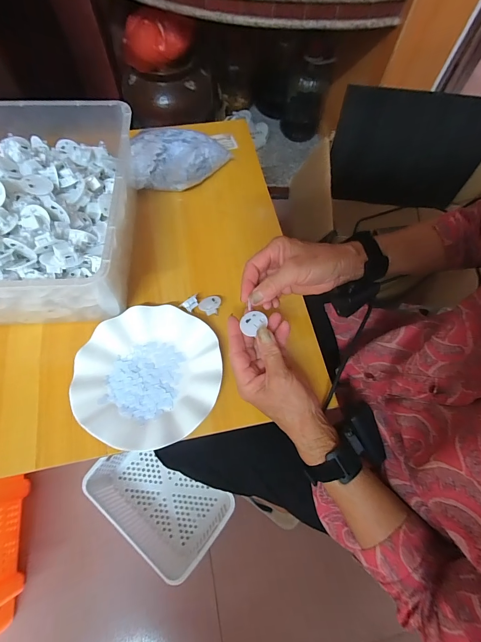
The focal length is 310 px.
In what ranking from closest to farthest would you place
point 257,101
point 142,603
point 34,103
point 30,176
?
point 30,176 < point 34,103 < point 142,603 < point 257,101

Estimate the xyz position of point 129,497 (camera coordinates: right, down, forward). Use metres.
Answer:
(-0.282, 0.449, 0.786)

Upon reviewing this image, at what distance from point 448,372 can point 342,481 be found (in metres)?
0.16

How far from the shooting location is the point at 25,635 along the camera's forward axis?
785mm

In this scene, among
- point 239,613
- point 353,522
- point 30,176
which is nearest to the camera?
point 353,522

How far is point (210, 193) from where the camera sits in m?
0.56

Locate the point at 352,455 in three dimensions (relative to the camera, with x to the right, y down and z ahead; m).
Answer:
(0.122, 0.148, 0.338)

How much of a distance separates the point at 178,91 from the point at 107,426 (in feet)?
3.58

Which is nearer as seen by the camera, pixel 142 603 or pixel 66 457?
pixel 66 457

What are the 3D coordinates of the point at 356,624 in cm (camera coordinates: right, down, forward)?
(28.9, 75.5, 76.6)

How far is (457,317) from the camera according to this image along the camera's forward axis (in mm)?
342

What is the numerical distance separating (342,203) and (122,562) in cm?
126.5

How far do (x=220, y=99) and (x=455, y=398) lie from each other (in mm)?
1421

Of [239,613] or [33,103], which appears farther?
[239,613]

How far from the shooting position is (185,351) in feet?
1.39

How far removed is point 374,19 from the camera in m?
0.74

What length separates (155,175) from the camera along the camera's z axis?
52.2cm

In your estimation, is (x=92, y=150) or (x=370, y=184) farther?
(x=370, y=184)

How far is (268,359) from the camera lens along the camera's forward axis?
33.7 cm

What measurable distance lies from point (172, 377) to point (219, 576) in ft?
2.61

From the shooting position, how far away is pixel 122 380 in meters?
0.40

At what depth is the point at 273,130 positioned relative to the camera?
51.46 inches

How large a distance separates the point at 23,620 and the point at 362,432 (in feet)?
3.50
